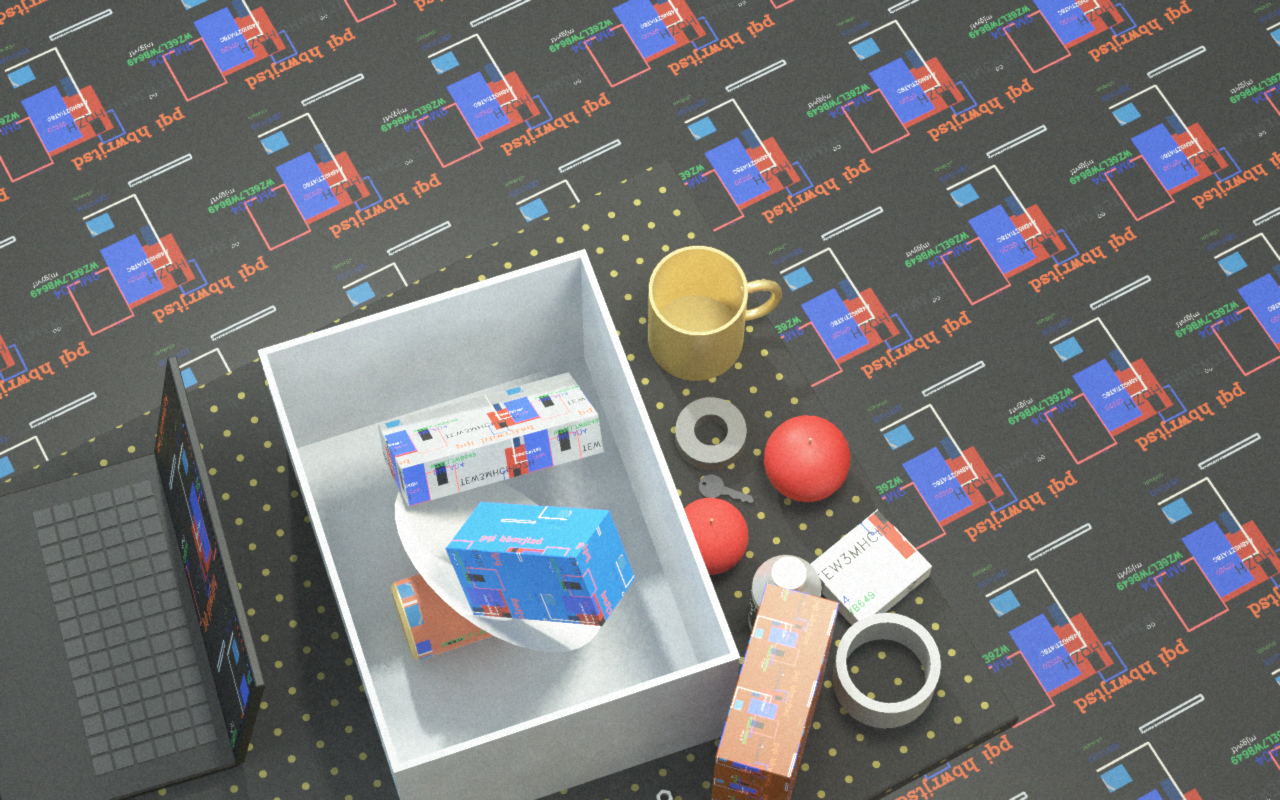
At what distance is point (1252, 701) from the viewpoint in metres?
3.444

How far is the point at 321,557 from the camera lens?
8.360 feet

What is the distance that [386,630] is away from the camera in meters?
2.517

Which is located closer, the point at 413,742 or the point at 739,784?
the point at 739,784

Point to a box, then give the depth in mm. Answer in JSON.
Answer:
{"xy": [775, 697], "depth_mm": 2262}

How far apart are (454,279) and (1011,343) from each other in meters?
1.185

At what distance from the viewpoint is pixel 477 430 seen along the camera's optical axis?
2.414 metres

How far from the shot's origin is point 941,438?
358.4 cm

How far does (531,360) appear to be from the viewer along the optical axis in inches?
101.98

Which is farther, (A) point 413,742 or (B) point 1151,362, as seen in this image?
(B) point 1151,362

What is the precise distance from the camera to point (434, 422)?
243.6 centimetres

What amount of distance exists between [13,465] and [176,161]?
482mm

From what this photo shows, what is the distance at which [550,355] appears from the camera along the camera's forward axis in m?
2.595

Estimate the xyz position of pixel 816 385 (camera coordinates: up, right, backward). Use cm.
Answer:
(1.9, 23.2, -361.3)

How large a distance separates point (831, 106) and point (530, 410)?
4.769 feet

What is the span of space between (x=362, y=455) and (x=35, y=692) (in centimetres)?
37.0

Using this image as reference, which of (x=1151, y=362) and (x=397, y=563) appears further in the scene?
(x=1151, y=362)

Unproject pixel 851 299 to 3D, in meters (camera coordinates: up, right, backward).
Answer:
(0.134, 0.282, -3.663)
